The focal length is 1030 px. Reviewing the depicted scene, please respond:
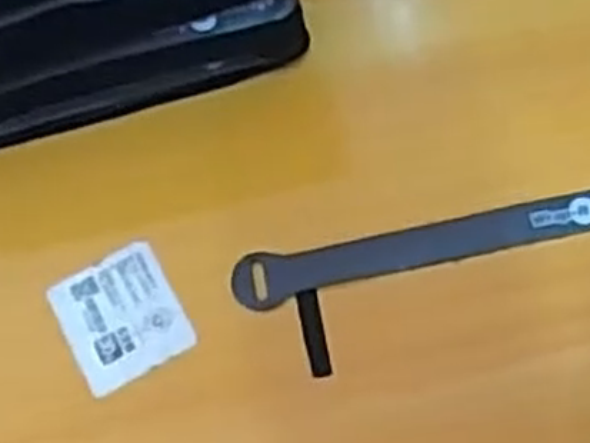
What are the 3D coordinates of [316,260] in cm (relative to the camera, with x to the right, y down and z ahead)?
(1.1, 1.8, 47.4)

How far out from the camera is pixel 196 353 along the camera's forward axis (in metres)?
0.463

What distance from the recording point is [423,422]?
1.419 feet

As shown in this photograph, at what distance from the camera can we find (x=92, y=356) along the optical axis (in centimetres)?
47.0

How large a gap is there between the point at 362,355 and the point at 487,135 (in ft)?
0.415

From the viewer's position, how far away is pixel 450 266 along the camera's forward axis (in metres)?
0.460

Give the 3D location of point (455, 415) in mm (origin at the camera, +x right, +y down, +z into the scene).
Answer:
(68, 82, 430)

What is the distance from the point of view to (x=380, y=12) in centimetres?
53.7

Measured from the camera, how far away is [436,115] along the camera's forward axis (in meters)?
0.505

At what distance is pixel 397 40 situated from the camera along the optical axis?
1.734ft

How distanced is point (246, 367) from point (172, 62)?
14.9 centimetres

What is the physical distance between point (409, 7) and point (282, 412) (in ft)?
0.726

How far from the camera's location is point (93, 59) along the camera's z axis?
19.43 inches

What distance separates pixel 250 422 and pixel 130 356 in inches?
2.43

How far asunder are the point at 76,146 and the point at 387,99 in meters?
0.153

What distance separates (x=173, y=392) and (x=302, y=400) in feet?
0.186

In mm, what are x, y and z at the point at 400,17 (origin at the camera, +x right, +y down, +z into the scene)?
(55, -105, 533)

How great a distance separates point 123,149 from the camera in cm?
52.3
